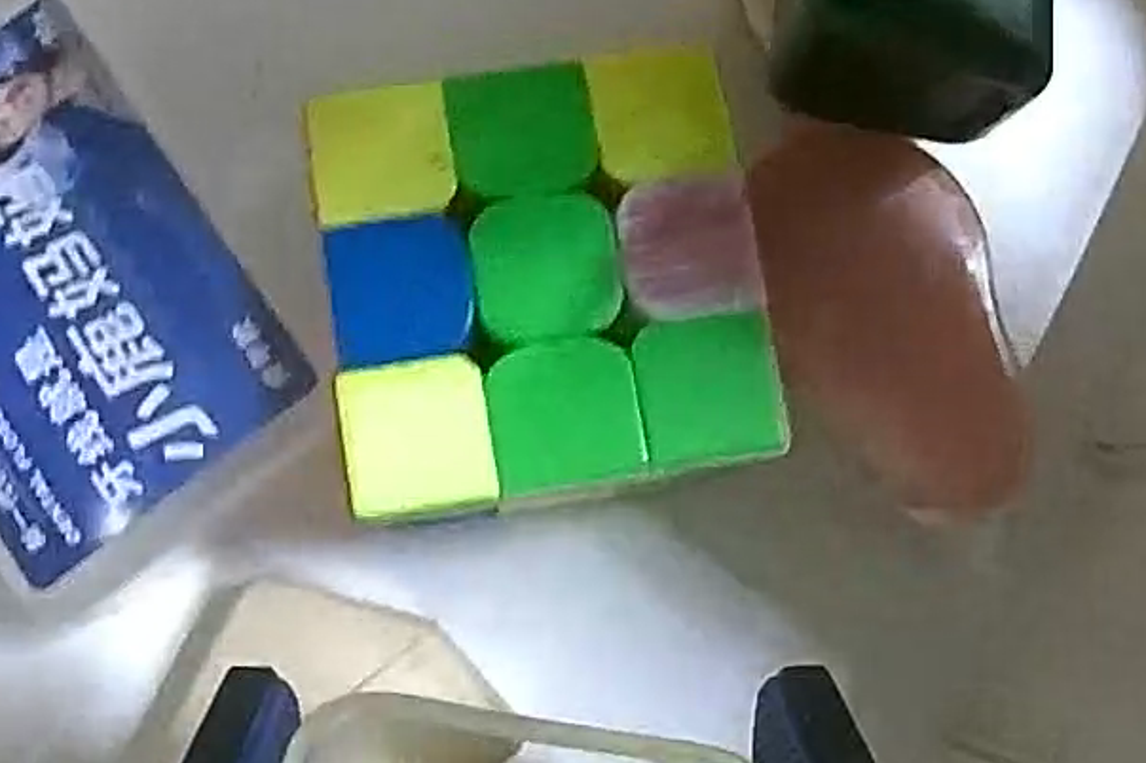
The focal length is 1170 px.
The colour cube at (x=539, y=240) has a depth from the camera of 14 cm.
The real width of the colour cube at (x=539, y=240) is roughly 5 cm.
